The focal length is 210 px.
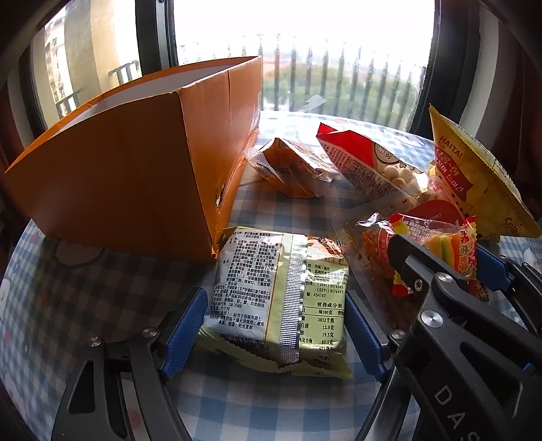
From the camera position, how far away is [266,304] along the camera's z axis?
100 millimetres

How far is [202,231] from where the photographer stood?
11.3 cm

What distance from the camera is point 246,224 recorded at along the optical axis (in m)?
0.165

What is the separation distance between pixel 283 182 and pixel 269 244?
7.1cm

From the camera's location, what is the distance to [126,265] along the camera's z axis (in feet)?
0.449

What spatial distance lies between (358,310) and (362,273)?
0.042m

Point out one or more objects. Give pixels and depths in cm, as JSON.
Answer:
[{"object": "open orange cardboard box", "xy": [119, 176], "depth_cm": 8.0}, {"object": "pale green noodle-snack packet", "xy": [271, 299], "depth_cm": 10.2}]

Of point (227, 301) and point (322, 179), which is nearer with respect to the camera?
point (227, 301)

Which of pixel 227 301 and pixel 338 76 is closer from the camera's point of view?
pixel 227 301

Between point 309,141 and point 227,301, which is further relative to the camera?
point 309,141

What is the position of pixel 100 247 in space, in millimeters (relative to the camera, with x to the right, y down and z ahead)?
(-159, 10, 143)

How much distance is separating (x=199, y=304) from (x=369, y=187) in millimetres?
152

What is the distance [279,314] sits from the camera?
0.097m

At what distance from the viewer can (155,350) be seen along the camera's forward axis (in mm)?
62

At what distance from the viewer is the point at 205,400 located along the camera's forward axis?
8.5cm

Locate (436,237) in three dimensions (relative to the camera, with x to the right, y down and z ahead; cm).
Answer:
(9.0, 0.1, 9.0)

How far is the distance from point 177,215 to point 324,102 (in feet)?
1.838

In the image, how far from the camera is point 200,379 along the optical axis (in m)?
0.093
